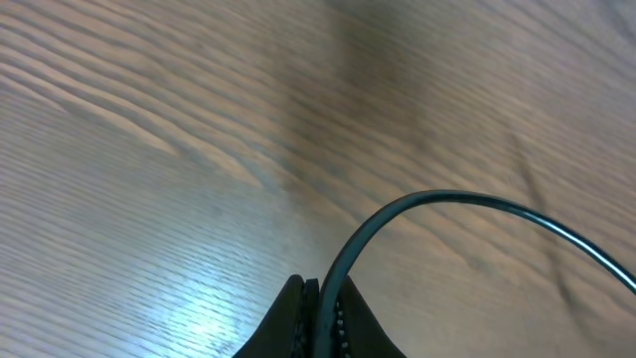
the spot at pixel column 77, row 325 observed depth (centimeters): 20.4
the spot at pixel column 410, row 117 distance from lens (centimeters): 23.8
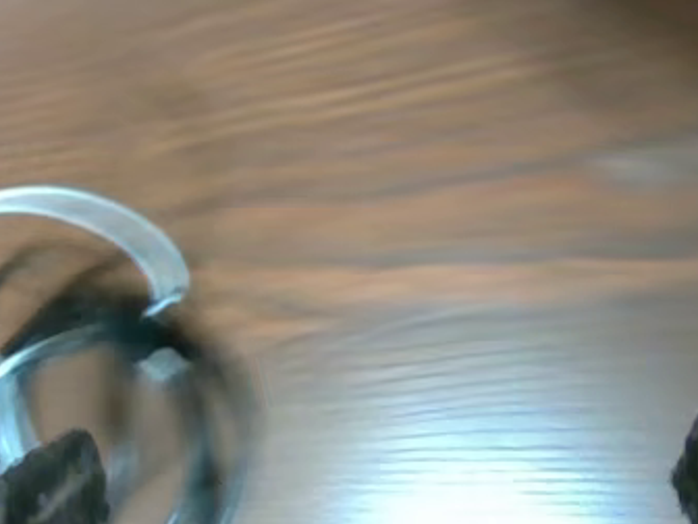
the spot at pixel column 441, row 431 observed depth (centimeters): 23.9
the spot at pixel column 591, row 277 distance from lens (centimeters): 21.7
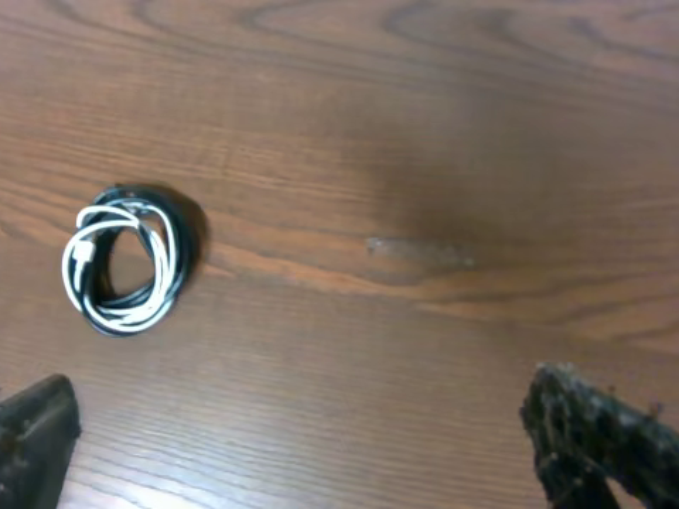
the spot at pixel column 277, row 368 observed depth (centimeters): 33.7
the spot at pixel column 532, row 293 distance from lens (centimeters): 36.0
